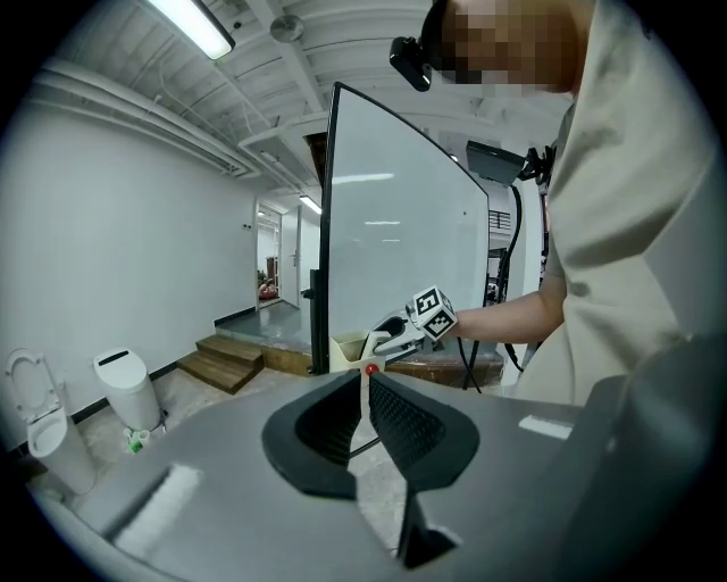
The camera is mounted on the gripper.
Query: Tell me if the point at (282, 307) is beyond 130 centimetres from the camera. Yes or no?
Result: yes
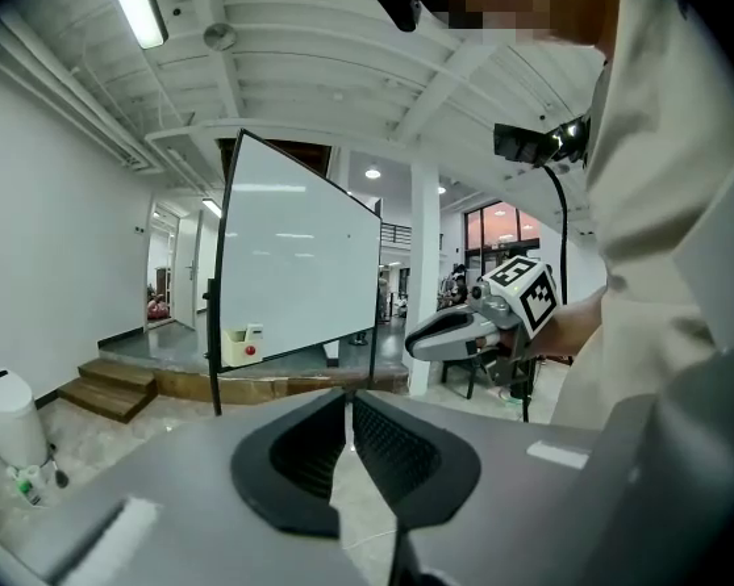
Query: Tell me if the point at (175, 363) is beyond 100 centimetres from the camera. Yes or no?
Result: yes
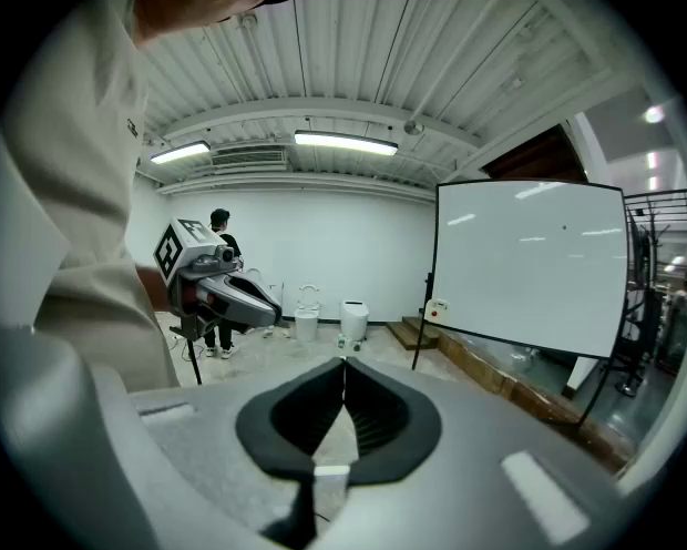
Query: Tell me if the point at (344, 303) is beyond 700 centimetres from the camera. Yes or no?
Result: no
